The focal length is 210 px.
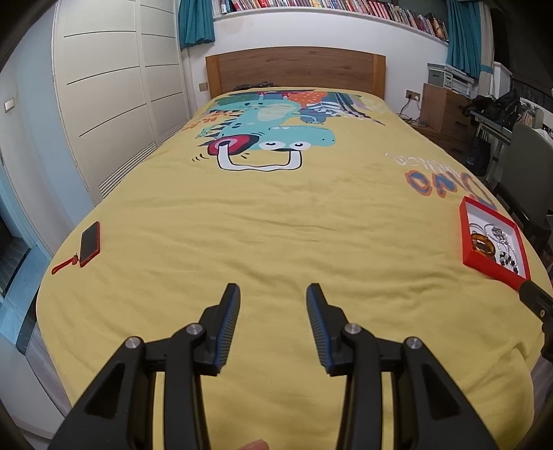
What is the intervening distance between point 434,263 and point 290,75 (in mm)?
1799

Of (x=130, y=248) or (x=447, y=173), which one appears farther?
(x=447, y=173)

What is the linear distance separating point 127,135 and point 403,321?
1.475m

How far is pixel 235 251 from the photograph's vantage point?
34.3 centimetres

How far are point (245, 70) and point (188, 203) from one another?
1646mm

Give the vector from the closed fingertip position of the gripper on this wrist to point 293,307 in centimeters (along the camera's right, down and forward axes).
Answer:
(2.7, 6.3, 13.8)

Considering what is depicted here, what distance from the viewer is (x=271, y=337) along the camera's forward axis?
0.241 m

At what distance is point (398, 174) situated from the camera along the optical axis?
1.588ft

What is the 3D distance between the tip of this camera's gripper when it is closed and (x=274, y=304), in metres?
0.156

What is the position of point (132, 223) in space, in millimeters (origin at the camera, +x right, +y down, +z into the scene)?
(-340, -23, 430)

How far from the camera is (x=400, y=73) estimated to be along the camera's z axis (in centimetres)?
126.3

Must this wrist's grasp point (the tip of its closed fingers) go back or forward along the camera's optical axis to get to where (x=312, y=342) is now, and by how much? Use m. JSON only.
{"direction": "forward", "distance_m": 0.100}

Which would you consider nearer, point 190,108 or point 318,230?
point 318,230

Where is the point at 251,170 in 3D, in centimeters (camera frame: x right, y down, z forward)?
(-5.8, -16.4, 53.3)

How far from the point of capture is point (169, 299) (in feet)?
0.929

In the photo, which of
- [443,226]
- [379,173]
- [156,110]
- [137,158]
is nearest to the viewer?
[443,226]

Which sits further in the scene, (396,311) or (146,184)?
(146,184)

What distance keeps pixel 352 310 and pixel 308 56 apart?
1893mm

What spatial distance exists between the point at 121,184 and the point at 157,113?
967 mm

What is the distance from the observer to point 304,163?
539 millimetres

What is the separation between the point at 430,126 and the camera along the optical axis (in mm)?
1360

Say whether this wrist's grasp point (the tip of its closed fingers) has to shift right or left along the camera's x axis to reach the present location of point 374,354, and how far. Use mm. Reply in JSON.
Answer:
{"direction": "right", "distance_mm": 36}

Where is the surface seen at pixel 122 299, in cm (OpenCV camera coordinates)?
(-25.7, 11.2, 28.2)

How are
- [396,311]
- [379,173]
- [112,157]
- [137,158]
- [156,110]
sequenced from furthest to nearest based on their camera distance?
[156,110] > [137,158] > [112,157] > [379,173] > [396,311]

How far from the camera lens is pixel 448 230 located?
331 mm

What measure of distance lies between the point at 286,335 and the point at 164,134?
5.566 ft

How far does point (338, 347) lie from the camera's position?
0.071 m
